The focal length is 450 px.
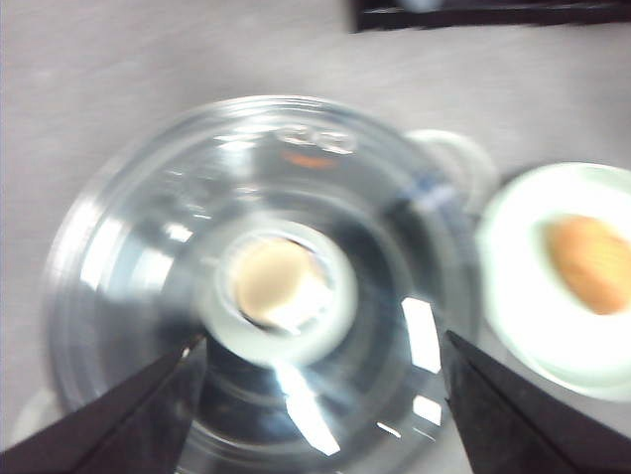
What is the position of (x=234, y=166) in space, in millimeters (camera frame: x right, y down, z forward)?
(-55, -48, 309)

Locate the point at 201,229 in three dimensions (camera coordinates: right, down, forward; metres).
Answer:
(-0.084, -0.006, 0.336)

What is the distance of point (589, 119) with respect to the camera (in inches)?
17.84

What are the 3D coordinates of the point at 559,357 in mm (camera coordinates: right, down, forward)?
(213, 105, 390)

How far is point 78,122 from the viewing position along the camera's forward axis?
42.6 cm

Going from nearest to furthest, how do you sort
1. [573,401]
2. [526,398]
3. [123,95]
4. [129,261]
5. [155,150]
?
[526,398]
[155,150]
[129,261]
[573,401]
[123,95]

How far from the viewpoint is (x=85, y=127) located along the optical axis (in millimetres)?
425

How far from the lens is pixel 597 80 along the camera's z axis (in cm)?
46.5

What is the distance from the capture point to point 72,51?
44.6 centimetres

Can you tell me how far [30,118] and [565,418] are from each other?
484 mm

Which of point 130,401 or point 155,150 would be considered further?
point 155,150

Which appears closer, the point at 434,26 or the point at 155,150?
the point at 155,150

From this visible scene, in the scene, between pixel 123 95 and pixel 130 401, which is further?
pixel 123 95

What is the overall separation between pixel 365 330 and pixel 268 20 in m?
0.327

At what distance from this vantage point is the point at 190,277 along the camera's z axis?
0.347 meters

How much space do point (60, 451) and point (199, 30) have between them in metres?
0.460

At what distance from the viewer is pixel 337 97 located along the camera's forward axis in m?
0.446

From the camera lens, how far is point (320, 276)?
0.212 metres

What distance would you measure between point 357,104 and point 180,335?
0.271 metres

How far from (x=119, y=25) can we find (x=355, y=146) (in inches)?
12.51

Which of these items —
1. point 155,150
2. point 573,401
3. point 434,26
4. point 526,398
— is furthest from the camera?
point 434,26

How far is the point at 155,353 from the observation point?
0.323 m

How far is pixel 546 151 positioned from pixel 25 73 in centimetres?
51.0
